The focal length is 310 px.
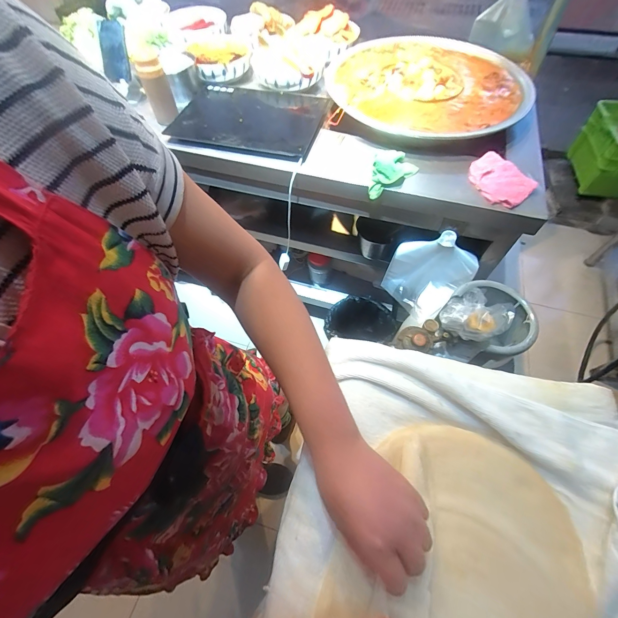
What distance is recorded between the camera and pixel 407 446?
0.35 meters

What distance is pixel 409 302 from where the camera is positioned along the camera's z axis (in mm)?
932

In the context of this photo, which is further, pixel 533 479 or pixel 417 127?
pixel 417 127

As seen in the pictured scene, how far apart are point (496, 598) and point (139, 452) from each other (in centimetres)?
35.1

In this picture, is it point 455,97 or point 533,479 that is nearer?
point 533,479

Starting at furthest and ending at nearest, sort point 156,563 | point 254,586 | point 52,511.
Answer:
point 254,586, point 156,563, point 52,511

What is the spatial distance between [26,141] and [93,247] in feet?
0.20

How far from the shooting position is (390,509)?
0.26 metres

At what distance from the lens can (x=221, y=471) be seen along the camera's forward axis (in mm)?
378

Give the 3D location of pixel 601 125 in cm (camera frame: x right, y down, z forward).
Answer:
(151.5, -95.1, 159.4)

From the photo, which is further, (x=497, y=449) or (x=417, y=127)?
(x=417, y=127)

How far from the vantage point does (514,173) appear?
746mm

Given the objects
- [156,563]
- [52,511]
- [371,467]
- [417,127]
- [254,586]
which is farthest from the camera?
[254,586]

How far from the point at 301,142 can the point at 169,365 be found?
0.74 meters

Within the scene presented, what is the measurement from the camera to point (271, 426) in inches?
26.53

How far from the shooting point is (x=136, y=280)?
21.9 cm

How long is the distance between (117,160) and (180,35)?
1.23 m

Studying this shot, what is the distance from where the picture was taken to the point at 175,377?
0.24 m

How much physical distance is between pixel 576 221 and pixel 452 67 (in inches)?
52.72

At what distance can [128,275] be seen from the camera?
21.3cm

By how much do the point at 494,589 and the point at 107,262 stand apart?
1.442ft

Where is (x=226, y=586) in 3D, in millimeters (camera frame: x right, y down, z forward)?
(-266, 891, 989)

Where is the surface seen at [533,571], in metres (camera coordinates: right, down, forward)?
(0.220, 0.257, 0.301)
